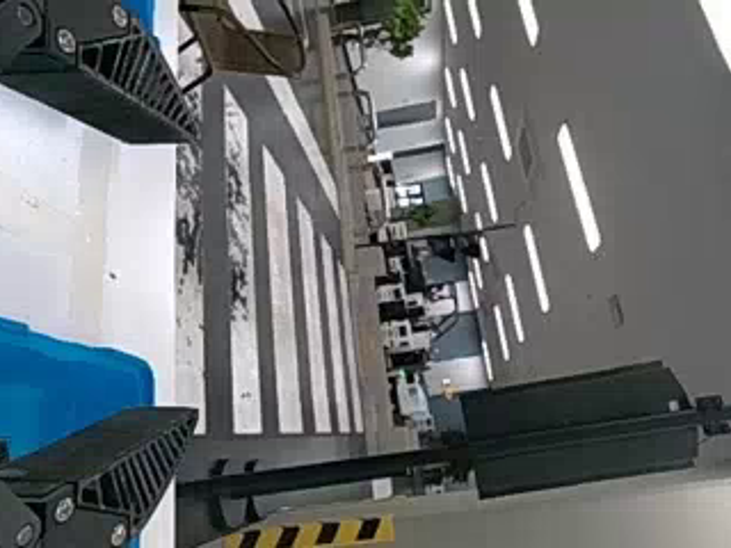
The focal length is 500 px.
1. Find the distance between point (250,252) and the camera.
Approximately 3.30 m
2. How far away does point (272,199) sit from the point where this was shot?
Approximately 4.02 m
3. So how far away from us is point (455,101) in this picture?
Approximately 7.28 m
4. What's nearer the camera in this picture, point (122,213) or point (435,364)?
Point (122,213)
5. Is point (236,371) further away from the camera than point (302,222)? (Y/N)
N
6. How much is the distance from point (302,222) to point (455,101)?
Approximately 3.69 m
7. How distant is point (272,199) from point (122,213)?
Approximately 3.45 m
